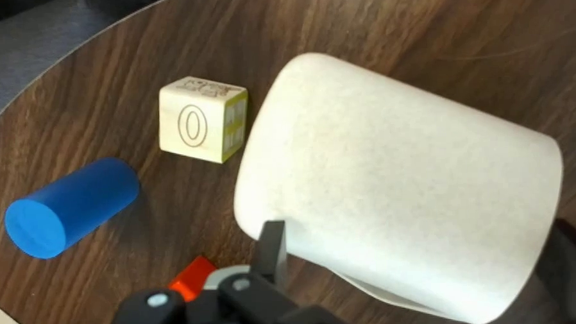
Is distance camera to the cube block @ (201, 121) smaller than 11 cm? No.
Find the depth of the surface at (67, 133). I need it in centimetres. Around 27.1 cm.
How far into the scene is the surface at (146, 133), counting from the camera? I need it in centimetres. The surface at (146, 133) sits about 25.8 cm away.
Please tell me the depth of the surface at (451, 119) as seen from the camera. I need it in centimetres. I'd say 15.3 cm.
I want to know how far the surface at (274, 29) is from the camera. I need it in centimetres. Depth: 22.1 cm.
